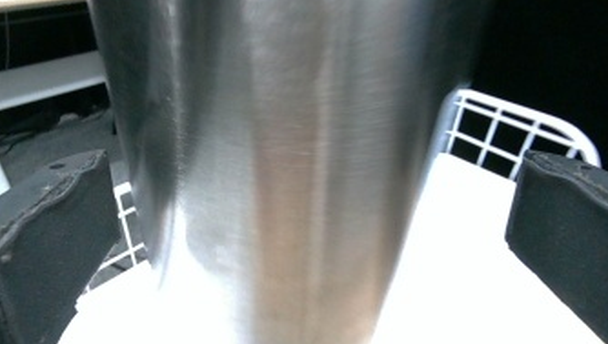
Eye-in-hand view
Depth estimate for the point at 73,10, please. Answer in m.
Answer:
Somewhere near 1.756 meters.
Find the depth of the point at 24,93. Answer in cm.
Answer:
I'd estimate 156.3 centimeters.
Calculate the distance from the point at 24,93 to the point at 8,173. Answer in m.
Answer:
Close to 0.337 meters.
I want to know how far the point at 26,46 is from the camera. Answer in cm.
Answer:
Depth: 168.4 centimeters.
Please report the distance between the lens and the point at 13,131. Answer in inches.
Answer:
It's 68.8 inches away.
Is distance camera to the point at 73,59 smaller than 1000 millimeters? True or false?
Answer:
False.
